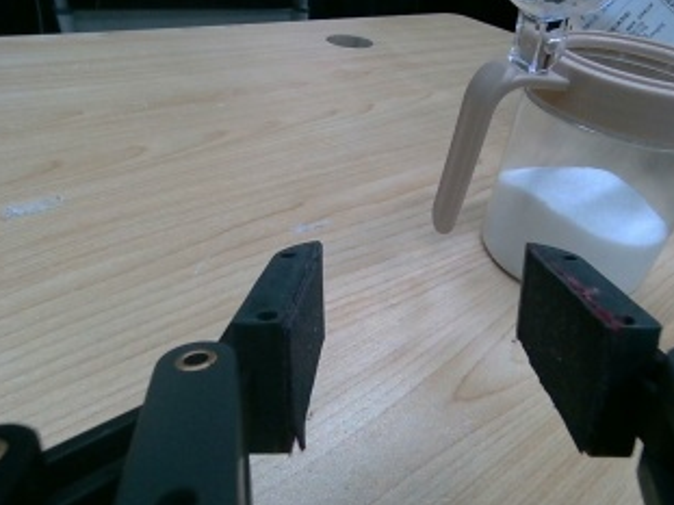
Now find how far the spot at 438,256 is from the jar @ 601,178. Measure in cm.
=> I get 7.7 cm.
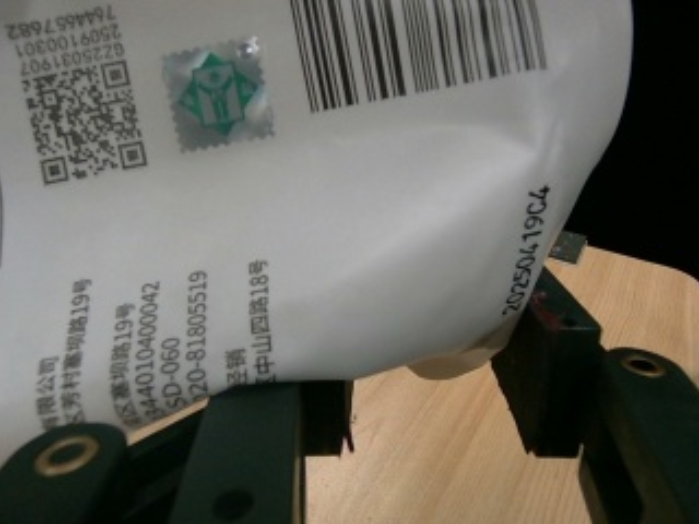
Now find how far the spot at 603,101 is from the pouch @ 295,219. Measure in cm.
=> I get 4.3 cm.
